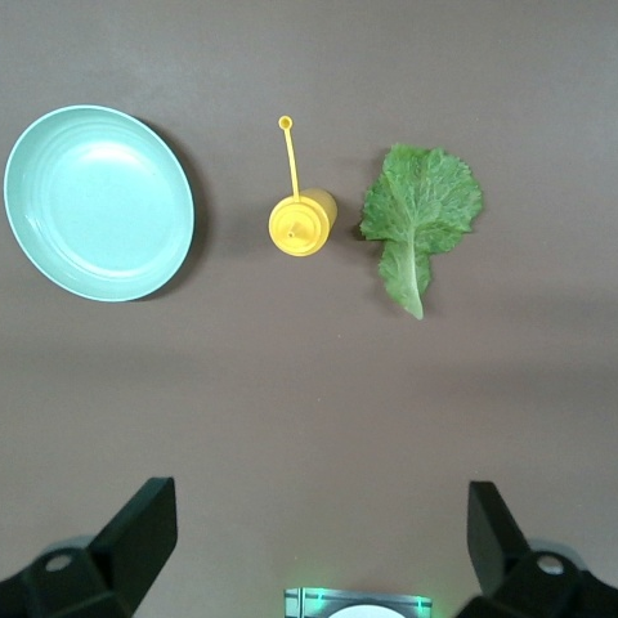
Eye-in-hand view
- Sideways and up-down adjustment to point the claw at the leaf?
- Right: 79 millimeters / up: 129 millimeters.
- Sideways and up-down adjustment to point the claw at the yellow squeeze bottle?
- Left: 32 millimeters / up: 102 millimeters.
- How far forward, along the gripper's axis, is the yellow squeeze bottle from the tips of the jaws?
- 230 millimeters.
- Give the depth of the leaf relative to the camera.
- 502 millimeters.
